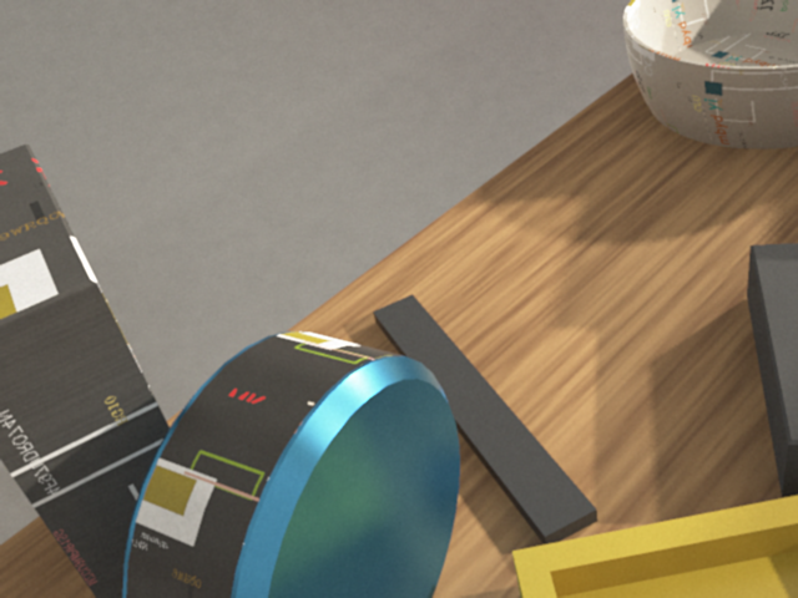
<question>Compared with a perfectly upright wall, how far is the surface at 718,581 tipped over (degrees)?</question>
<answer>Approximately 90°.</answer>
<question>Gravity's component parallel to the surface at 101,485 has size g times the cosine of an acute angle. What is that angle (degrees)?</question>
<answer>Approximately 0°.</answer>
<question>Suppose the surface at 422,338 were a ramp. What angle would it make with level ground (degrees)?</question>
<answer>Approximately 0°.</answer>
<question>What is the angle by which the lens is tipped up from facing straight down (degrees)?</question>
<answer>Approximately 52°.</answer>
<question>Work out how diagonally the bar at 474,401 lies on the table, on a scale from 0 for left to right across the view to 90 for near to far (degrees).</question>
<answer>Approximately 65°.</answer>
